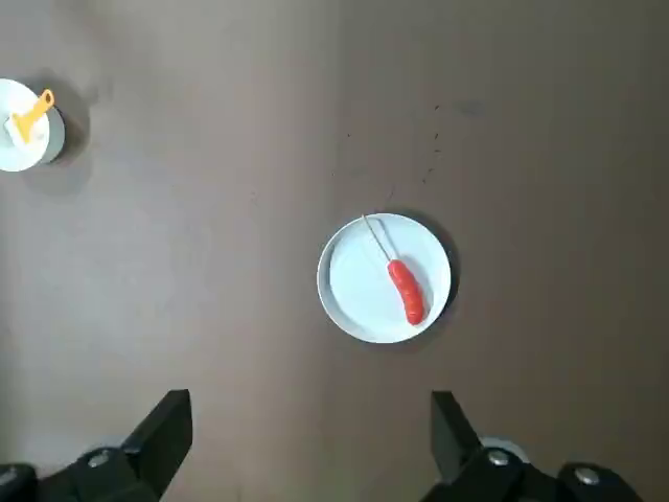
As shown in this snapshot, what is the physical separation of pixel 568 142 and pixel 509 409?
382 mm

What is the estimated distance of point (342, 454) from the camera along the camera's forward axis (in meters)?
0.624

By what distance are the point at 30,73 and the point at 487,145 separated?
643 mm

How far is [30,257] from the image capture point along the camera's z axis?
616 millimetres

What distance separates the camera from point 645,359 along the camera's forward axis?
1.840 feet

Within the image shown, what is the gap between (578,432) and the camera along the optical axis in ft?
1.925

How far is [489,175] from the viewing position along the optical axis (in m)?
0.539

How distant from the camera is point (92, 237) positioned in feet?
1.976

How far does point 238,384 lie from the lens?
62.0 centimetres

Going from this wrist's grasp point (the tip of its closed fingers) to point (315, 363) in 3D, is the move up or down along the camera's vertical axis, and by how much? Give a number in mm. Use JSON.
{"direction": "down", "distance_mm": 110}

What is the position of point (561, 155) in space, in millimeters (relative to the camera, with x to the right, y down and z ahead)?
(296, -128, 527)

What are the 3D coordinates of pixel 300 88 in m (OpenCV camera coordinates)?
(-0.047, -0.221, 0.542)

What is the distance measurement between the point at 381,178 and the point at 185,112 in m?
0.286

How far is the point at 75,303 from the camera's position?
2.039 ft

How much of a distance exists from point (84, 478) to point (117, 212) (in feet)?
1.900

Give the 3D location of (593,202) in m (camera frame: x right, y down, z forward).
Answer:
(0.342, -0.067, 0.533)

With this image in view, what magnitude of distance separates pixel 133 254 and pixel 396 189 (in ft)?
1.306

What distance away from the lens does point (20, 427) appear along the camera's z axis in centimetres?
66.4

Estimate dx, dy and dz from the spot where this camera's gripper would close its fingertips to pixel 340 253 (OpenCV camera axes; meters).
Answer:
(0.015, -0.053, 0.414)

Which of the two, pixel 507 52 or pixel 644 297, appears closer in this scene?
pixel 507 52

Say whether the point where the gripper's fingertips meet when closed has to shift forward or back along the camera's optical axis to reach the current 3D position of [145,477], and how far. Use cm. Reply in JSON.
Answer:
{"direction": "back", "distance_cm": 4.9}

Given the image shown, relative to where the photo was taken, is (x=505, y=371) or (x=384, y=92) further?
(x=505, y=371)

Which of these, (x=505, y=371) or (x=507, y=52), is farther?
(x=505, y=371)

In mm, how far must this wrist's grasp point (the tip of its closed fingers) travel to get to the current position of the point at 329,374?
467

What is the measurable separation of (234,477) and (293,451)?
11.0 centimetres
